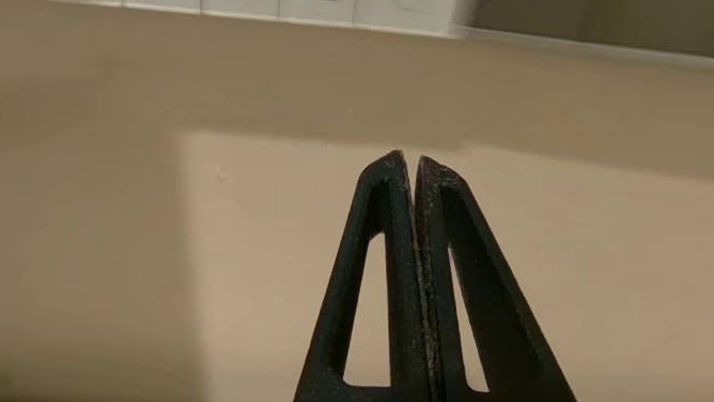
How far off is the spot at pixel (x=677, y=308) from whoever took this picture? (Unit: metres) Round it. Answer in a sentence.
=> The distance from the camera to the spot at pixel (x=677, y=308) is 0.24 m.
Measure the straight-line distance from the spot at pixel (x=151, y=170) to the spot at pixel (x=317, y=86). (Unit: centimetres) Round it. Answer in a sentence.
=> The straight-line distance between the spot at pixel (x=151, y=170) and the spot at pixel (x=317, y=86) is 5 cm.
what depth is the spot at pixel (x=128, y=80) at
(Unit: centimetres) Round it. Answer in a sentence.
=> The spot at pixel (x=128, y=80) has a depth from the camera of 17 cm.
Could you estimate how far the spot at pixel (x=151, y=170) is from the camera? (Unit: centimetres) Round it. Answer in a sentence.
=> The z-distance from the camera to the spot at pixel (x=151, y=170) is 19 cm.
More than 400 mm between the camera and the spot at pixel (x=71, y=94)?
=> no
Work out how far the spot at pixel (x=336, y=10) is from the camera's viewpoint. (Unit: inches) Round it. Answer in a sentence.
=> From the lens, the spot at pixel (x=336, y=10) is about 6 in away.
